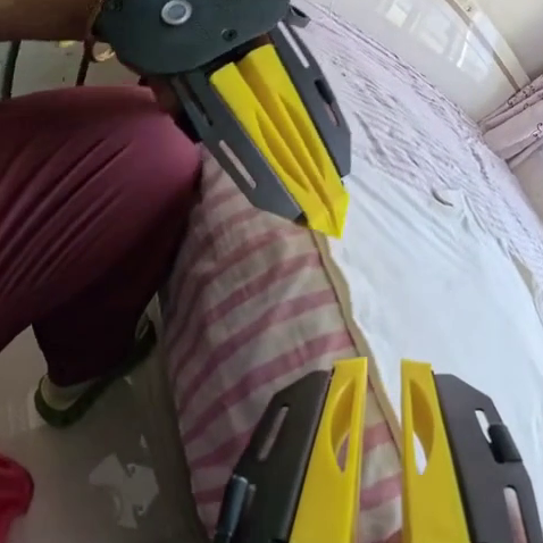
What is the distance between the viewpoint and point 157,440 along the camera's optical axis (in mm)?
728

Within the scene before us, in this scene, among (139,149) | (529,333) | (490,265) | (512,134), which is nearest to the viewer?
(139,149)

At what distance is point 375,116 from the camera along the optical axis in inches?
29.06

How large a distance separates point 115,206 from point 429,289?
36.1cm

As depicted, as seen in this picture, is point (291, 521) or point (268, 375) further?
point (268, 375)

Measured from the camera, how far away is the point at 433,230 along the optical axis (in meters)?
0.484

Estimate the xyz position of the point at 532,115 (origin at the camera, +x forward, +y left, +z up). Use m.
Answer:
(1.726, -1.704, 1.308)

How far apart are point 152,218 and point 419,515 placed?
0.366 metres

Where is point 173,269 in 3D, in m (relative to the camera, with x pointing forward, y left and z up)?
(0.424, 0.128, 0.007)

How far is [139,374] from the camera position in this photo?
2.696 ft

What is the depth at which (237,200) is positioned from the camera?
0.350m

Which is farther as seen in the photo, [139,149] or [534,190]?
[534,190]

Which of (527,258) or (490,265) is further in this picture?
(527,258)

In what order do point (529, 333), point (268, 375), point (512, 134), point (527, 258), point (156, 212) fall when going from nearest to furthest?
point (268, 375) < point (156, 212) < point (529, 333) < point (527, 258) < point (512, 134)

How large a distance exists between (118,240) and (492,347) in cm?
48.6

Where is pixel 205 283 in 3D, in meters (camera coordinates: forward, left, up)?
(0.340, 0.069, -0.010)

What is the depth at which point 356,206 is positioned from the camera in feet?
1.256

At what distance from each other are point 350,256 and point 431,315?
0.119 metres

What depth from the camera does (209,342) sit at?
315mm

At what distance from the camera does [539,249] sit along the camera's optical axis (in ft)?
3.552

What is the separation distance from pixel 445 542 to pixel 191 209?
0.399m

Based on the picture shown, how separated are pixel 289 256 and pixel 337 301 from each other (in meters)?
0.062

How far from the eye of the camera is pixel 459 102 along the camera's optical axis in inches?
77.52
